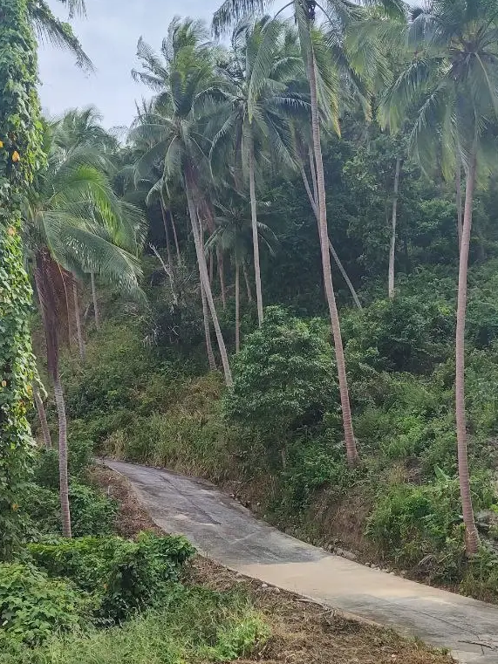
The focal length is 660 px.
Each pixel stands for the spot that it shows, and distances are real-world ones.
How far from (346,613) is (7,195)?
743 centimetres

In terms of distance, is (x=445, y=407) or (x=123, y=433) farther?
(x=123, y=433)

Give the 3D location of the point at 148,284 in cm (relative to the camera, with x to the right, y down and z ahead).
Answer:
(-530, -243, 3463)

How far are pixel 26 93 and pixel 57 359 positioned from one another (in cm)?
549

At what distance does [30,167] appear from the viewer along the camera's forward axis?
9.65 m

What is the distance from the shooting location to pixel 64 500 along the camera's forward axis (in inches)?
523

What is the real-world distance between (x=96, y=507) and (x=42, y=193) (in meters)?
7.03

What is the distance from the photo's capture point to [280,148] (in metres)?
23.7

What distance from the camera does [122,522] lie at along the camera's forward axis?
15.1 meters

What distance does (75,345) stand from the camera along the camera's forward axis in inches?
1332

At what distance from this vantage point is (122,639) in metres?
5.77

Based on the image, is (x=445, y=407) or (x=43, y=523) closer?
(x=43, y=523)

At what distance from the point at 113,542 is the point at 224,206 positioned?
22382 mm

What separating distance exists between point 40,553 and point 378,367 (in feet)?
42.4

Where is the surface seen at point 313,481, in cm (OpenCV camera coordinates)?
(156, 365, 1604)

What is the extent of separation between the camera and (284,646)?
22.0 feet

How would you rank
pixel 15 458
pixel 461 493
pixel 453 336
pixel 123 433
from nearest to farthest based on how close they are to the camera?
pixel 15 458
pixel 461 493
pixel 453 336
pixel 123 433

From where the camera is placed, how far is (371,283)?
1129 inches

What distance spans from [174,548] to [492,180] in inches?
1094

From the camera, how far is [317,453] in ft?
54.6

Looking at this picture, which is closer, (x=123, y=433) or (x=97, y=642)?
(x=97, y=642)

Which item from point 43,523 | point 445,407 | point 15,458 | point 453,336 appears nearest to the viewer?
point 15,458

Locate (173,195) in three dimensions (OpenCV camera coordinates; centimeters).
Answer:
(-381, -674, 3316)
